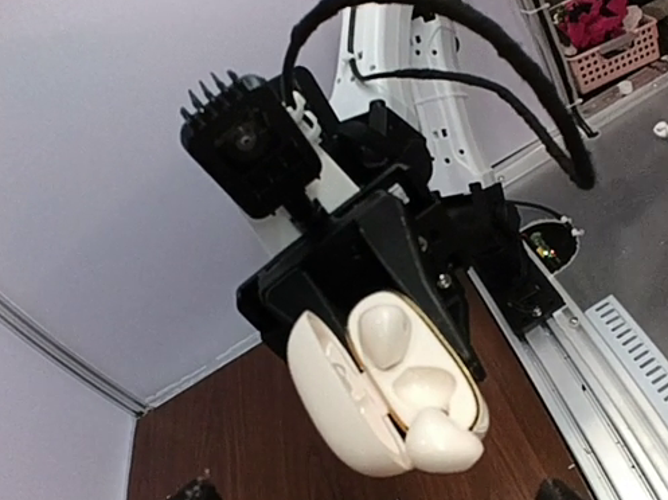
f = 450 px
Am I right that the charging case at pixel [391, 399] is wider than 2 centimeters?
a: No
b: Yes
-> b: Yes
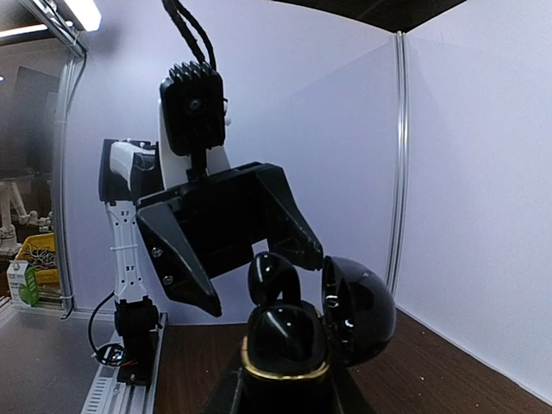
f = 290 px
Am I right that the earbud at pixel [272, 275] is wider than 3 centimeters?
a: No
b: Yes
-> a: No
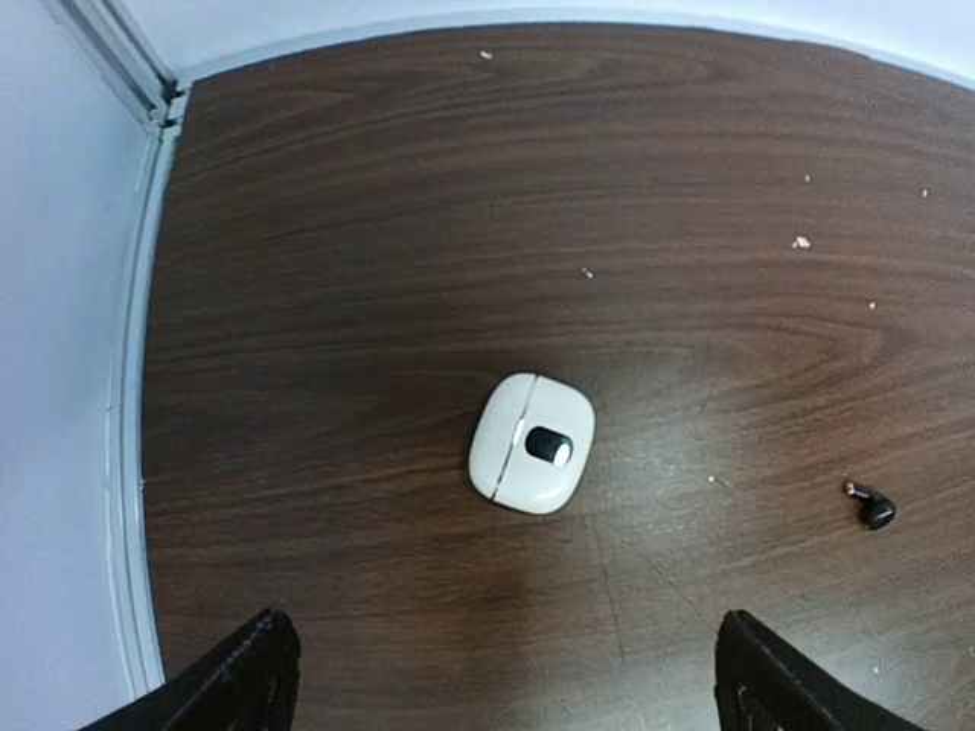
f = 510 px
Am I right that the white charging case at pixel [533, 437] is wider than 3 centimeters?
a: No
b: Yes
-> b: Yes
